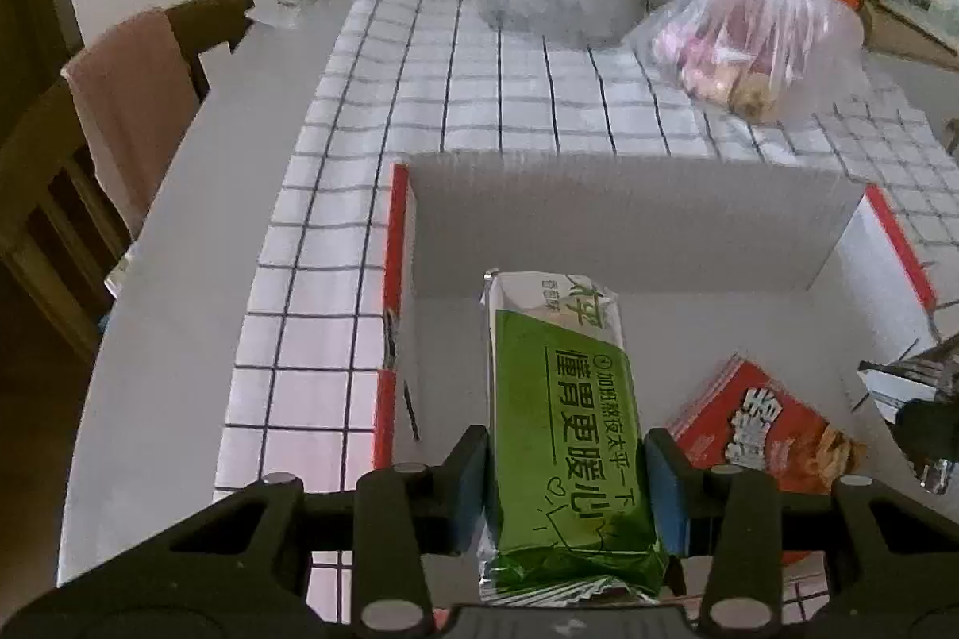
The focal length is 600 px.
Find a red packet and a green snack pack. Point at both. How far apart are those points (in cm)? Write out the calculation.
Red packet: pixel (743, 419), depth ≈ 31.2 cm
Green snack pack: pixel (571, 498), depth ≈ 12.5 cm
Gap in the image plane ≈ 9.9 cm
Depth gap = 31.2 − 12.5 = 18.7 cm
Total distance = √(gap in the image plane² + depth gap²) = √(9.9² + 18.7²) = 21.2 cm
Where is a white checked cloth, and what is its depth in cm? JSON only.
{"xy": [417, 75], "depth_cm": 52.5}
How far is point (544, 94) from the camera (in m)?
0.52
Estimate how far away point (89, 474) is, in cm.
25.9
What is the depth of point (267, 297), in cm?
35.2
